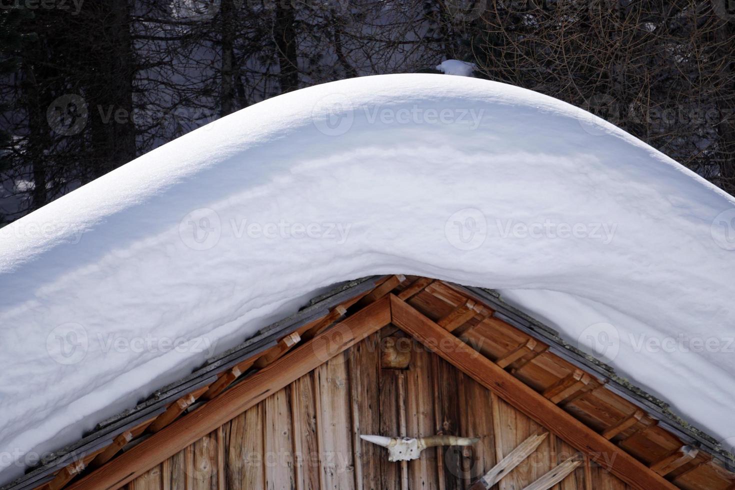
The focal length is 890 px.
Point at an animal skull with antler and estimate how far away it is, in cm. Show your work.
Location: (416, 445)
Opposite edges: (360, 438), (479, 439)
Size in pixels = √((479 − 360)² + (439 − 438)²) = 119 px
Physical size ≈ 65.0 cm
Distance from the camera = focal length × physical size / size in pixels = 890 × 65.0 / 119 = 486.1 cm
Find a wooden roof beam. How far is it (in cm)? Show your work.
Location: (674, 460)
Opposite edges: (652, 470), (697, 449)
Size in pixels = √((697 − 652)² + (470 − 449)²) = 50 px
Physical size ≈ 25.2 cm
Distance from the camera = focal length × physical size / size in pixels = 890 × 25.2 / 50 = 448.6 cm
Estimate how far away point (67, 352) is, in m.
3.23
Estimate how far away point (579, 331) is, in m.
4.13
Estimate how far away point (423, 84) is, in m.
3.76
